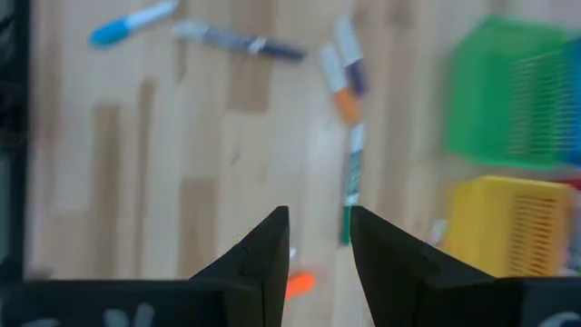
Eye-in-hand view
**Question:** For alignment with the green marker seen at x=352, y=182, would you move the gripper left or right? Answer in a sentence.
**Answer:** To line up with the green marker seen at x=352, y=182, the gripper must shift right.

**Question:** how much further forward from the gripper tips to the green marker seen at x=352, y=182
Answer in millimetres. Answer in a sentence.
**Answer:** Along where the gripper points, the separation between its tips and the green marker seen at x=352, y=182 is 210 millimetres.

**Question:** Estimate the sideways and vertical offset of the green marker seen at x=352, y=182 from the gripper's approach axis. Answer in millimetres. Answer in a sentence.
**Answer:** The in-plane displacement from the gripper axis to the green marker seen at x=352, y=182 amounts to 59 millimetres to the right and 80 millimetres down.

